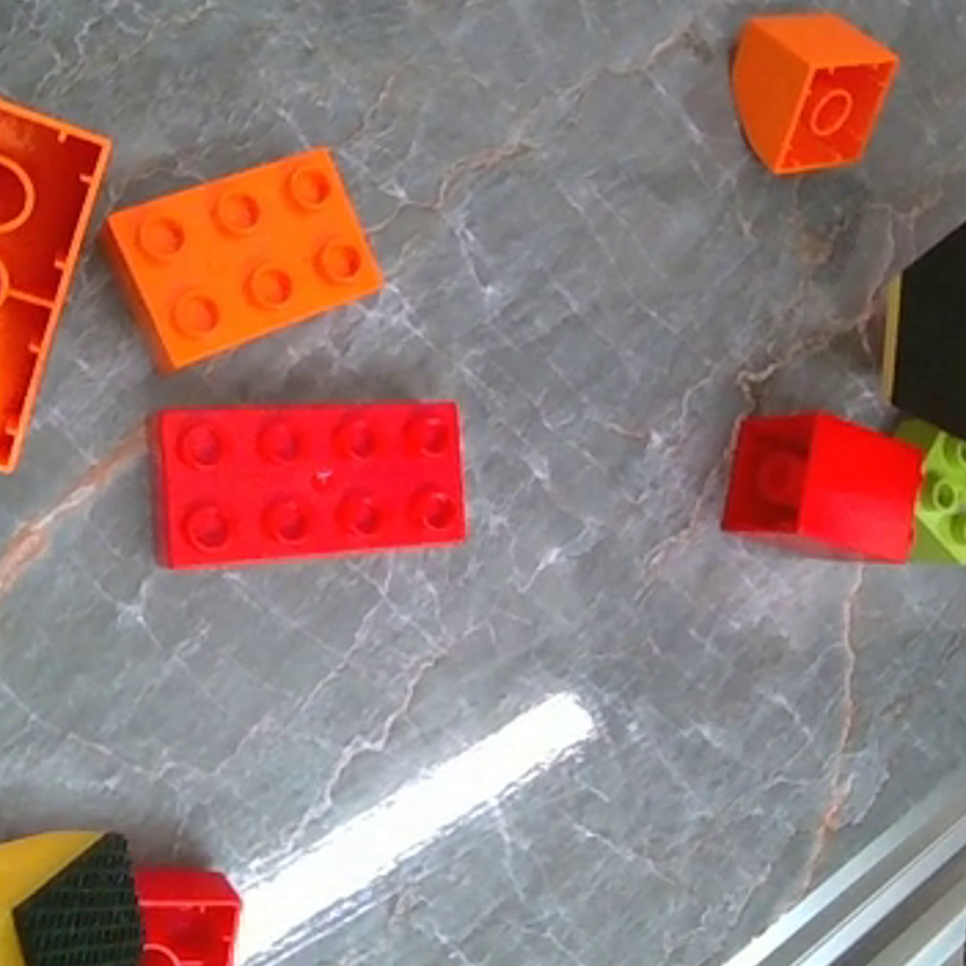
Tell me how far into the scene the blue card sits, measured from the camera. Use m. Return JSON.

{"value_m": null}

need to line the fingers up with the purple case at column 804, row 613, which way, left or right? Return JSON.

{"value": null}

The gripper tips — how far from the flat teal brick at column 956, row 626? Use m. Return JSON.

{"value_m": null}

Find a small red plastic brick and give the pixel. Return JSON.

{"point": [174, 961]}

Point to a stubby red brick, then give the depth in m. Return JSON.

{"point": [827, 485], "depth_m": 0.273}

